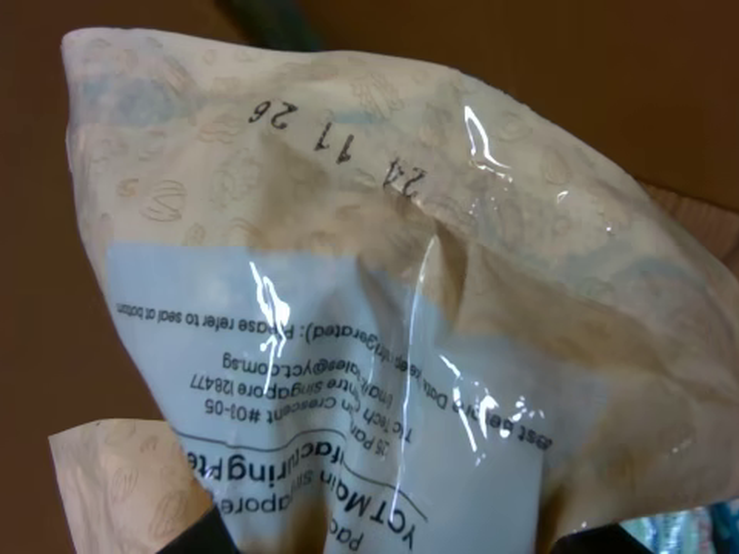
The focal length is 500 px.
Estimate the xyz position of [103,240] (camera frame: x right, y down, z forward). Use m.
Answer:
(-0.038, -0.005, 0.075)

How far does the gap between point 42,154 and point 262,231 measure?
33.7cm

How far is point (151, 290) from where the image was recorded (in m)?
0.070

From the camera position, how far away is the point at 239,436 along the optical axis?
0.209 feet

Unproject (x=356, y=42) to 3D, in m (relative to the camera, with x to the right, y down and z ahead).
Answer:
(-0.010, -0.199, 0.423)

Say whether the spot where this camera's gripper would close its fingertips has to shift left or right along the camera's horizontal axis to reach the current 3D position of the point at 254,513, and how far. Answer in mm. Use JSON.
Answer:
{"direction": "left", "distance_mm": 21}

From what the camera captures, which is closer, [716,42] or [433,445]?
[433,445]

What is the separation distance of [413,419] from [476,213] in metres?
0.036

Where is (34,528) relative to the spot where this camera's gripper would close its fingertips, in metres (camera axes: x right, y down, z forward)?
(-0.293, 0.182, 0.352)

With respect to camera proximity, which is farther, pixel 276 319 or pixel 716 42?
pixel 716 42

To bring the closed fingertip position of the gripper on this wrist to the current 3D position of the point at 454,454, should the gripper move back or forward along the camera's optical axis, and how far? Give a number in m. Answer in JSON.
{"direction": "back", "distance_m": 0.031}

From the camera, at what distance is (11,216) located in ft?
1.104

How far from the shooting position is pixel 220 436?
64 millimetres

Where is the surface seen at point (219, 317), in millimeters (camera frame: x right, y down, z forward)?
(-19, 5, 67)

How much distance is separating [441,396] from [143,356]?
0.131ft

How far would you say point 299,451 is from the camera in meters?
0.066

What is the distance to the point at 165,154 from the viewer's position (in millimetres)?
82

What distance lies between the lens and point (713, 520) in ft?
0.929

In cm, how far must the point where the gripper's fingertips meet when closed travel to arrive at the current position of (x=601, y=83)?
30.7

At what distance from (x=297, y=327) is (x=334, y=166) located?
0.028 m

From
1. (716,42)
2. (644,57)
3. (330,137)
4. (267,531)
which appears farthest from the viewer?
(644,57)

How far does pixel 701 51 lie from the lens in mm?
251

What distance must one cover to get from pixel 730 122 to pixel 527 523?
32.0 centimetres

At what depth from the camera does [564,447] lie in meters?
0.065

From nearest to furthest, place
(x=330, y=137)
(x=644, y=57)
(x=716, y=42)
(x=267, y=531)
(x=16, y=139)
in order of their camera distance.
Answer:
(x=267, y=531) → (x=330, y=137) → (x=716, y=42) → (x=644, y=57) → (x=16, y=139)

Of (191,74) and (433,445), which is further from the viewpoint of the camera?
(191,74)
